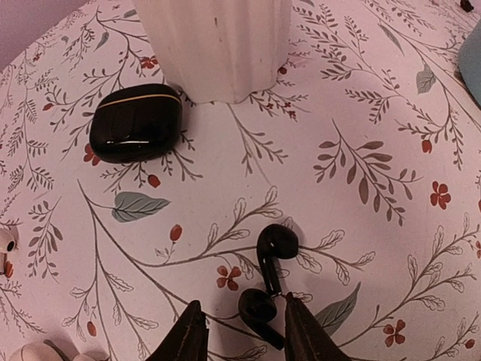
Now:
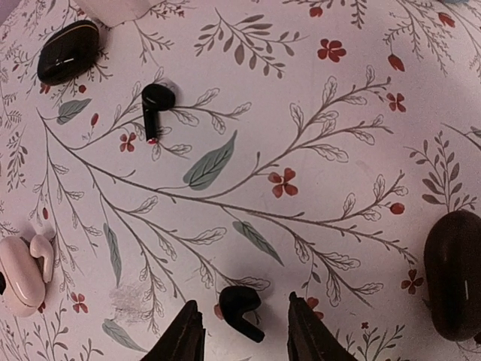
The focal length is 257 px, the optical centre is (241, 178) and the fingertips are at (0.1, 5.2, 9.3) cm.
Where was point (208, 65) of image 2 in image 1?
[331, 198]
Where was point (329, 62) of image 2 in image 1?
[438, 209]
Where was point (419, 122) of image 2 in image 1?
out of view
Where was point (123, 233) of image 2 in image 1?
out of view
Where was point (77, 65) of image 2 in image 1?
[152, 149]
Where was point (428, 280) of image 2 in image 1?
out of view
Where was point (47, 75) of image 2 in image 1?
[108, 150]
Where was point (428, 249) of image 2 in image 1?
out of view
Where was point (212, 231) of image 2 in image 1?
out of view
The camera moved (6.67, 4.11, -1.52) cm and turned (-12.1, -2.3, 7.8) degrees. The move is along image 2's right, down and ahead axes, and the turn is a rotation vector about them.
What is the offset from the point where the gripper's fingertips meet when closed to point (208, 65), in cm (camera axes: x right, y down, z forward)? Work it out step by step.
Same point in image 1: (331, 198)
Lens distortion: small
With the camera's turn undone = (331, 198) rotated by (12.1, 2.3, -7.8) degrees = (342, 130)
Shift in x = 342 − 208 = 134 px
Pixels from centre = 342 − 241 = 101 px
Depth = (focal length × move right − pixels from centre × move ahead) ÷ shift = (257 × 6.67 − 101 × (-1.52)) ÷ 134 = (1714.19 − (-153.52)) ÷ 134 = 1867.71 ÷ 134 = 13.9 cm
Right of the camera ≈ -1.9 cm
Down from the camera ≈ -6.6 cm
From the fingertips = (right, down, depth) − fingertips = (-1.9, -6.6, 13.9) − (0.1, 5.2, 9.3) = (-2.0, -11.8, 4.6) cm
Between the fingers? no
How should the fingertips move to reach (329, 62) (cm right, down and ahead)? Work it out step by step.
Same point in image 1: (438, 209)
Lens distortion: too large to triangulate
Depth by eye ≈ 12.3 cm
Right of the camera ≈ 4.7 cm
Down from the camera ≈ -6.3 cm
From the fingertips = (right, down, depth) − fingertips = (4.7, -6.3, 12.3) − (0.1, 5.2, 9.3) = (4.6, -11.5, 3.0) cm
Between the fingers? no
